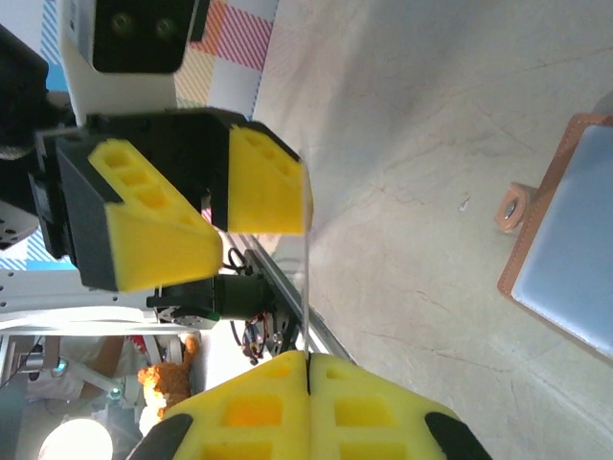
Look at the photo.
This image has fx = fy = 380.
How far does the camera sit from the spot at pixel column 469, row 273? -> 24.3 cm
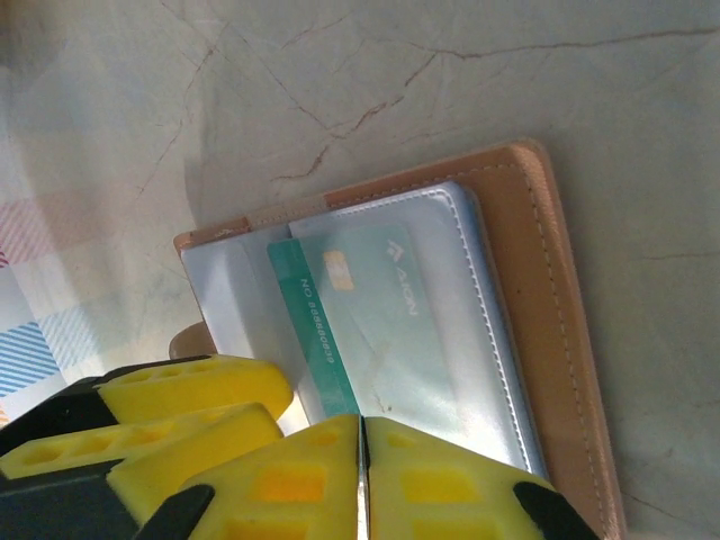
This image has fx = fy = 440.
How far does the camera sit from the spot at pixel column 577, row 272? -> 8.5 cm
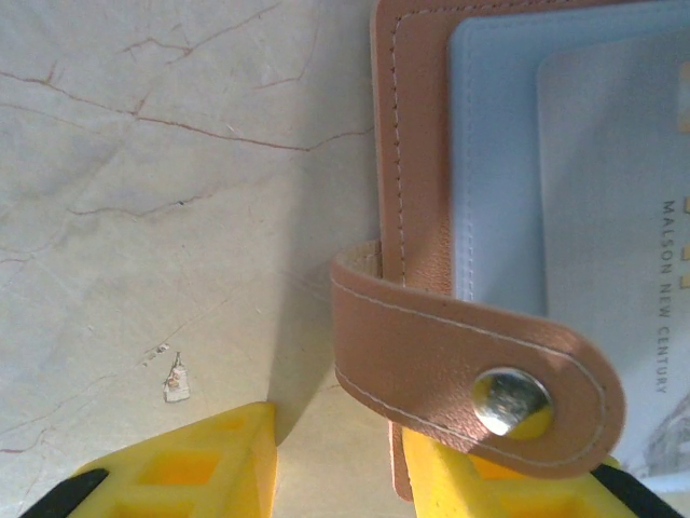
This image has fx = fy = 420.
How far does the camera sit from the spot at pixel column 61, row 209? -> 7.7 cm
